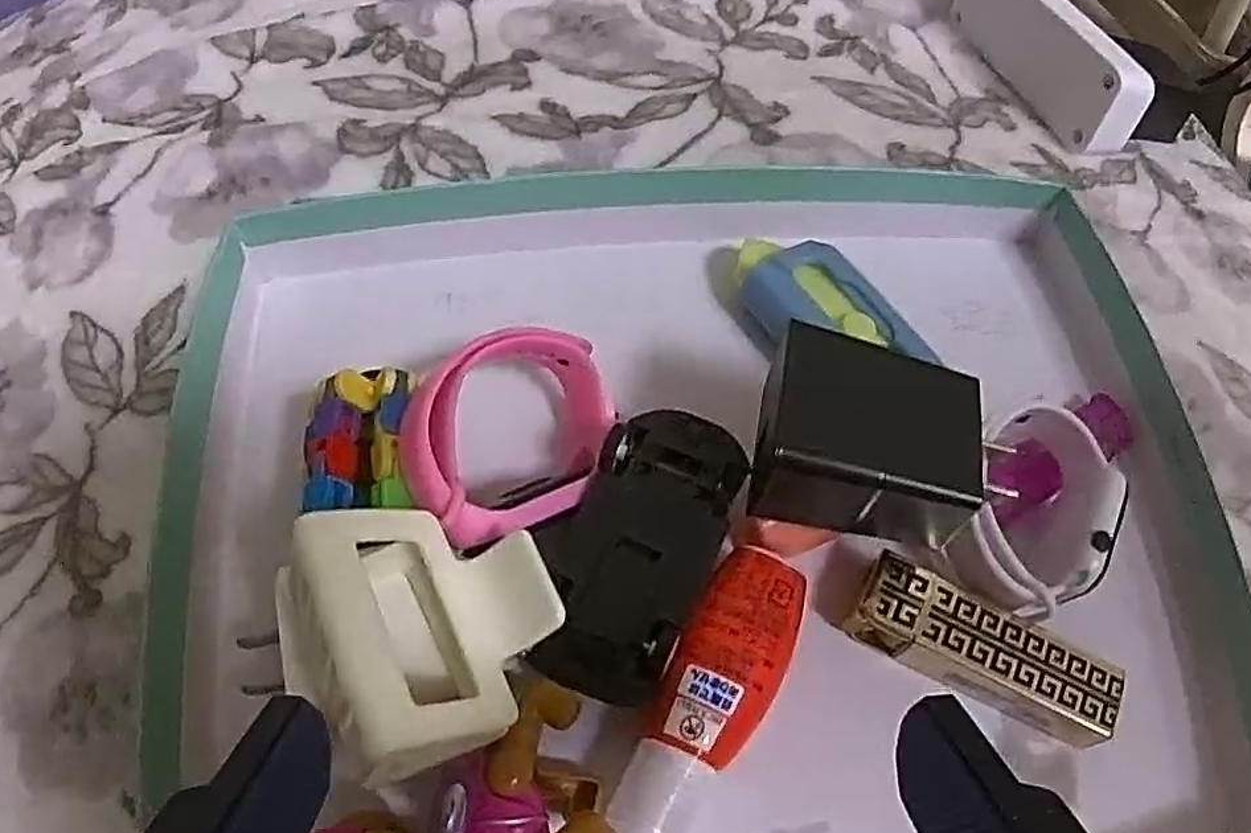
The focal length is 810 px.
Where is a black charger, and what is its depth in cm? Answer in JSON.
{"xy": [864, 426], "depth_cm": 17.0}
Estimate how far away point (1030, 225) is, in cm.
25.9
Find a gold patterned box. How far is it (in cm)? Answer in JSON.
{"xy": [996, 664], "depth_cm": 18.1}
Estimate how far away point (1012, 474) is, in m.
0.211
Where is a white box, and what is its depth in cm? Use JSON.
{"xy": [1055, 49], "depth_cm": 28.5}
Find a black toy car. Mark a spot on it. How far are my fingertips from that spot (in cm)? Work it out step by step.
Where the fingertips would meet: at (614, 710), depth ~ 12.9 cm
Black toy car: at (639, 545), depth ~ 18.4 cm
Forward = object depth - fingertip depth = 18.4 - 12.9 = 5.5 cm
Right of the fingertips ~ 0.6 cm
Down from the fingertips ~ -2.3 cm
Distance = sqrt(forward**2 + right**2 + down**2) = sqrt(5.5**2 + 0.6**2 + (-2.3)**2) = 6.0 cm
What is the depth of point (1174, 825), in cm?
17.5
